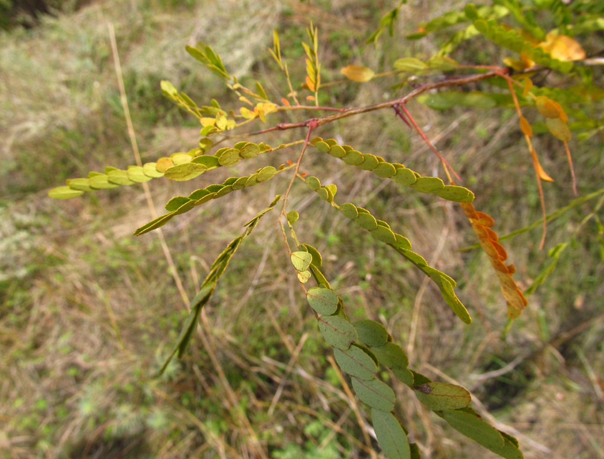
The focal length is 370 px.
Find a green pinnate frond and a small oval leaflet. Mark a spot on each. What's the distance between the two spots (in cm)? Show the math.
Green pinnate frond: pixel (391, 171), depth ~ 11.8 cm
Small oval leaflet: pixel (475, 429), depth ~ 9.8 cm
Offset in the image plane ~ 7.3 cm
Depth offset = 11.8 - 9.8 = 2.0 cm
Total distance = sqrt(offset in the image plane**2 + depth offset**2) = sqrt(7.3**2 + 2.0**2) = 7.6 cm
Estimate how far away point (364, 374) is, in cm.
10.1
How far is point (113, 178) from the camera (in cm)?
13.2
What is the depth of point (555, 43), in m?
0.158
